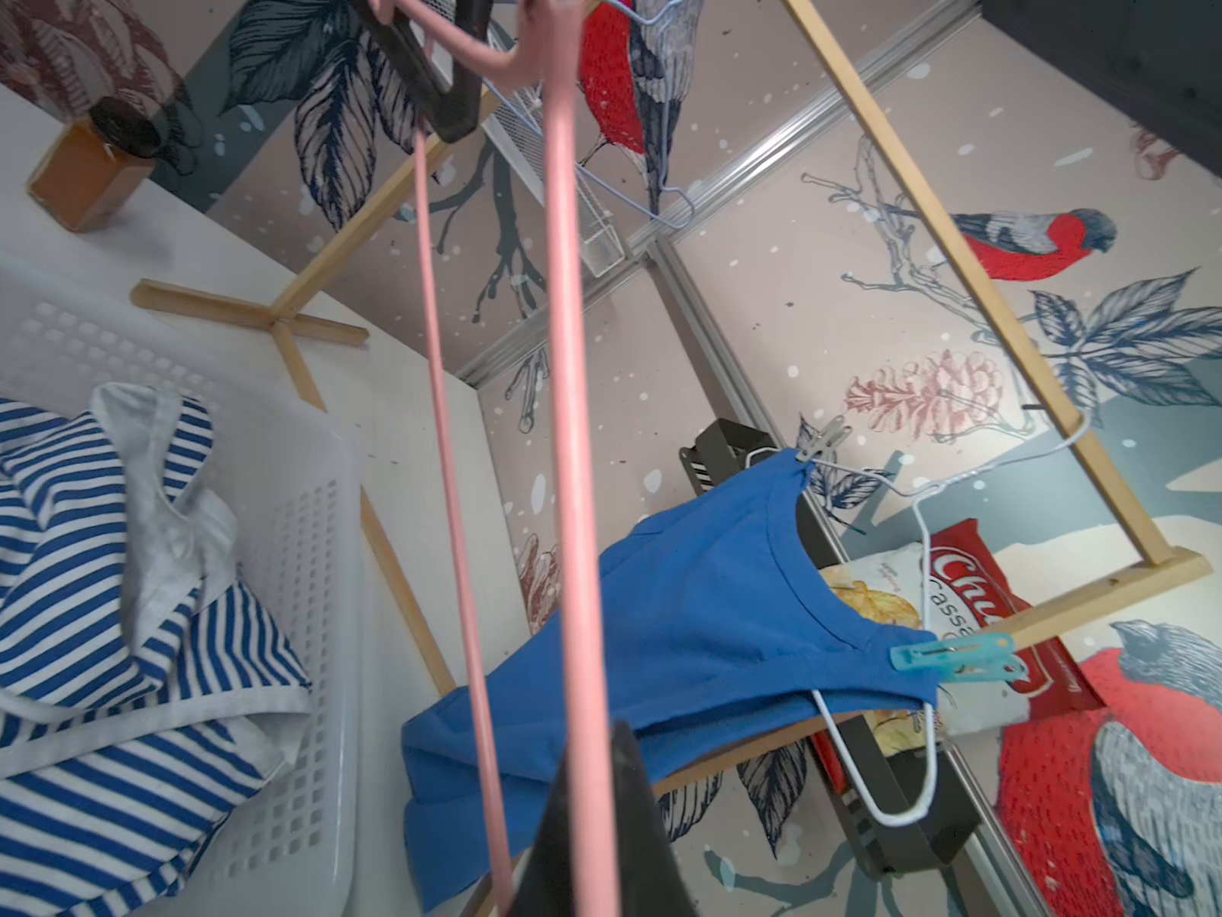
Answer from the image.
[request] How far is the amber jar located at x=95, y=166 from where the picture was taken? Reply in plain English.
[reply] The camera is separated from the amber jar located at x=95, y=166 by 16 inches.
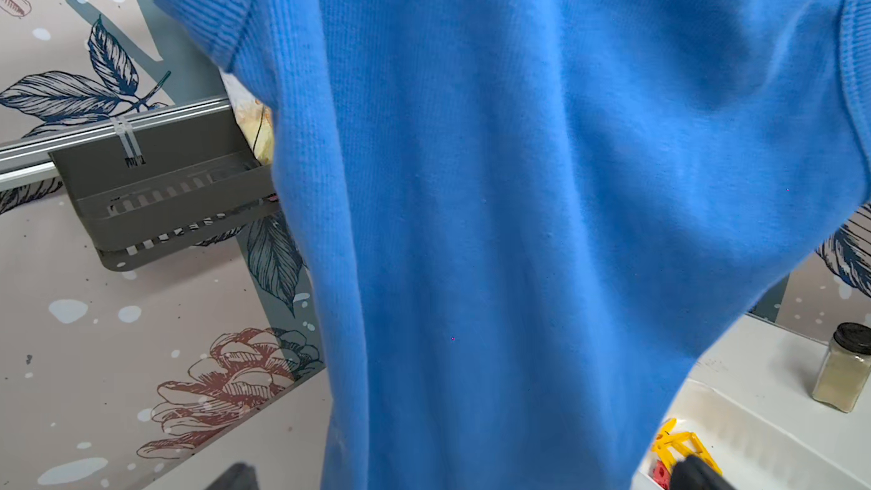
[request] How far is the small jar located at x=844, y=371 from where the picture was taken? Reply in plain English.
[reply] The camera is separated from the small jar located at x=844, y=371 by 21 inches.
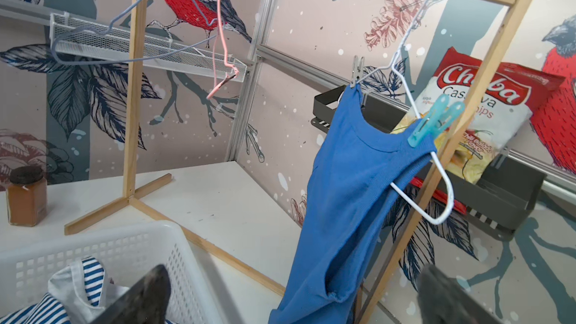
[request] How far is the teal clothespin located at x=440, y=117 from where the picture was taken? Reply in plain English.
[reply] The camera is separated from the teal clothespin located at x=440, y=117 by 9 inches.
